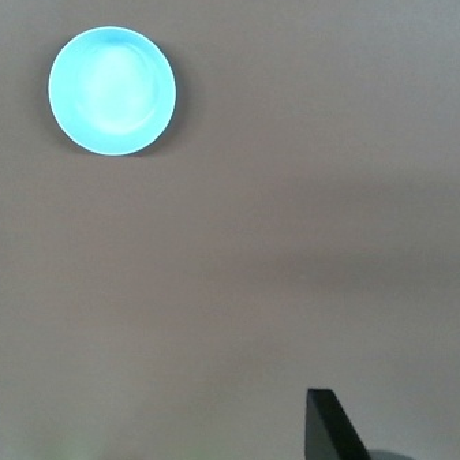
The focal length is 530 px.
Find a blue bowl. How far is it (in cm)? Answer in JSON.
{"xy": [112, 79], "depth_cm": 53.5}
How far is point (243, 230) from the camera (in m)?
0.59
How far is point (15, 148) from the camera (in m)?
0.55
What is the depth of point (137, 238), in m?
0.58
